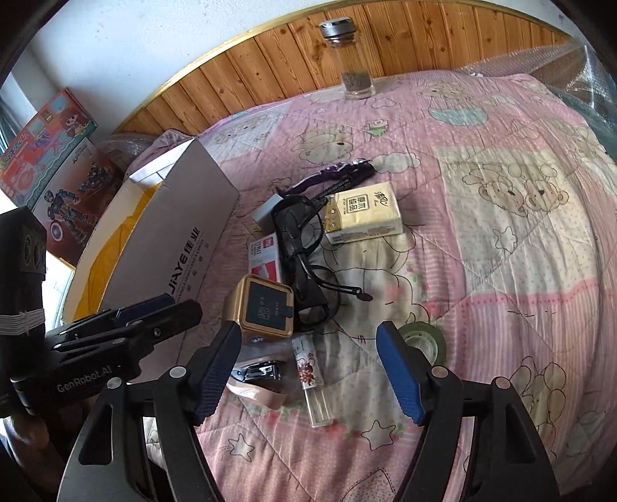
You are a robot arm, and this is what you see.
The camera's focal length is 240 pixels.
> in camera coordinates (x right, y down, z forward), what is the position of the green tape roll? use inches.
(3.6, 2.3, 6.5)
